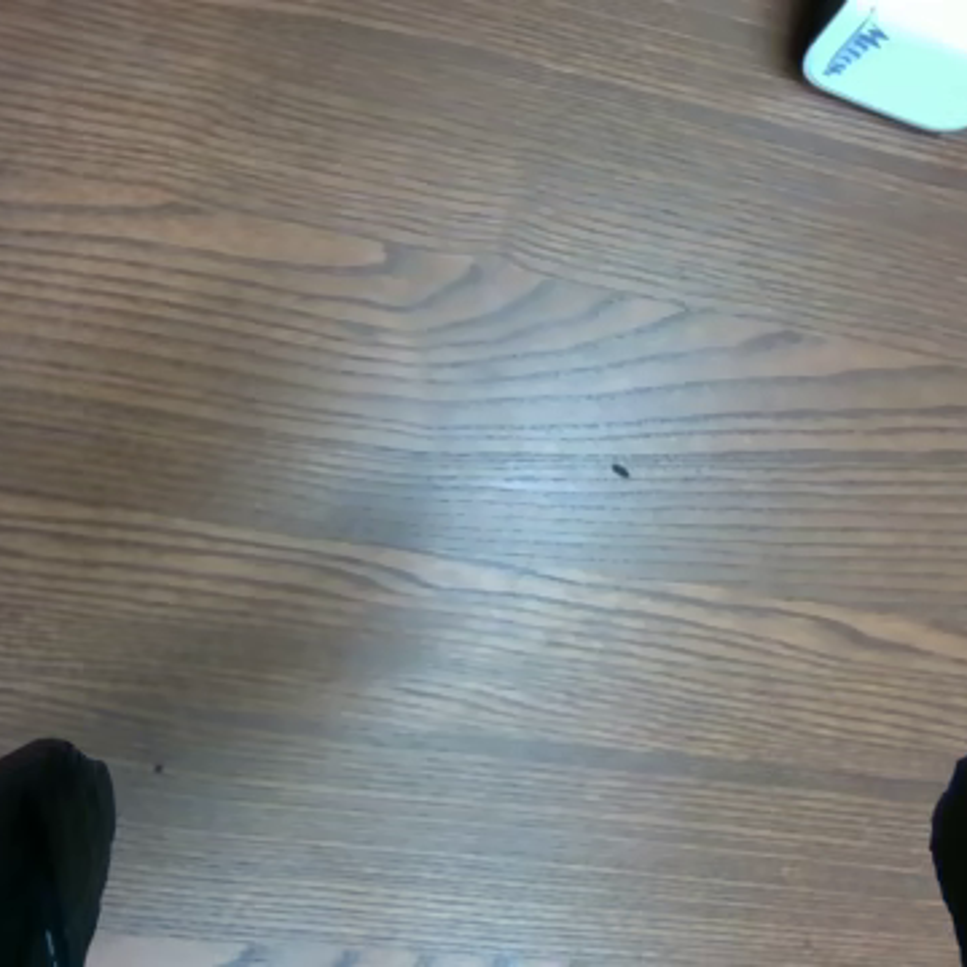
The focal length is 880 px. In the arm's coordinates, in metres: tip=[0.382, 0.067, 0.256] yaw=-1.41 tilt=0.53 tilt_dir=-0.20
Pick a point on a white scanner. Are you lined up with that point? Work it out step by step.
White scanner: pixel (928, 63)
Where the gripper would land: (382, 592)
Error right in the image ≈ 0.217 m
Error up in the image ≈ 0.220 m
Image right, in the arm's axes = (cos(yaw), sin(yaw)) = (cos(-1.41), sin(-1.41)) = (0.160, -0.987)
Image up, in the arm's axes = (-sin(yaw), cos(yaw)) = (0.987, 0.160)
Move = error right · image right + error up · image up = 0.217 · (0.160, -0.987) + 0.220 · (0.987, 0.160) = (0.252, -0.179) m
New position = tip + move = (0.382, 0.067) + (0.252, -0.179) = (0.634, -0.112) m
Distance to move = √(0.252² + (-0.179)²) = 0.309 m
Lined up (within 0.02 m)? 0.309 ≥ 0.02, so no
